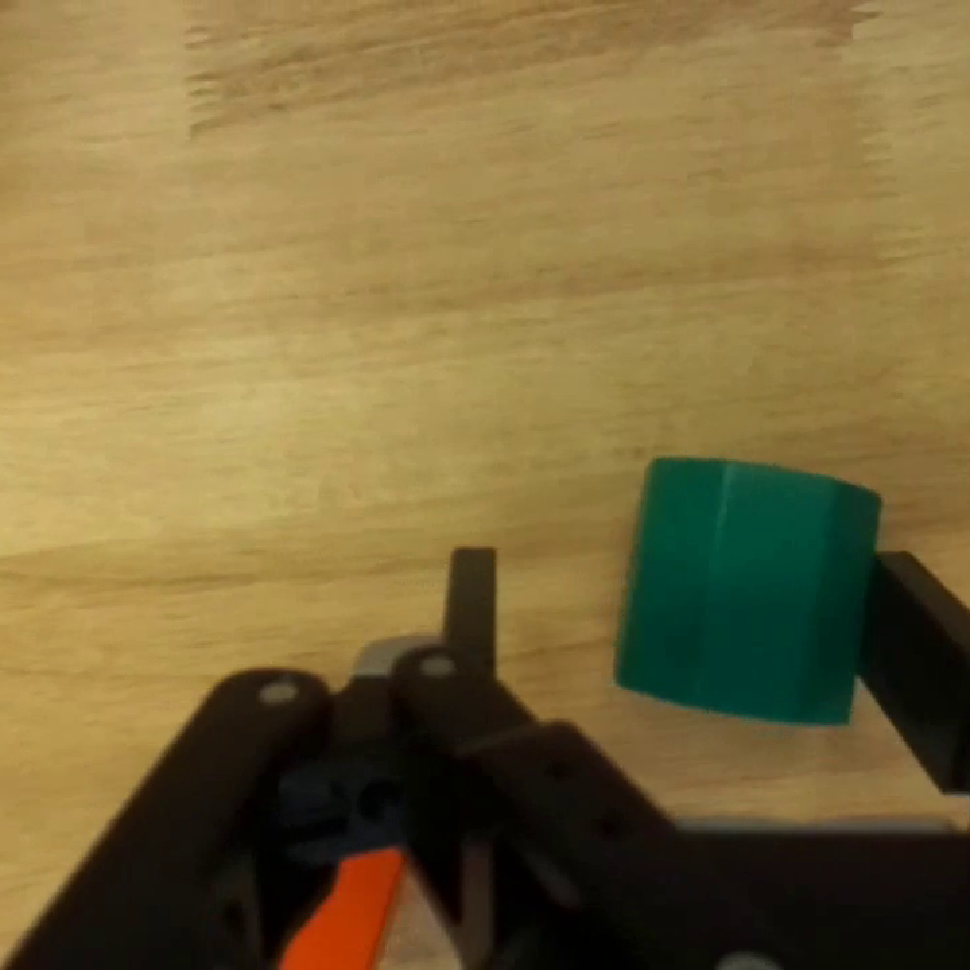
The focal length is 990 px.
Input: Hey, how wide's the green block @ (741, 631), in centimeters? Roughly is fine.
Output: 4 centimeters
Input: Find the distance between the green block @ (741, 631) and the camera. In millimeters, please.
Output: 154 millimeters
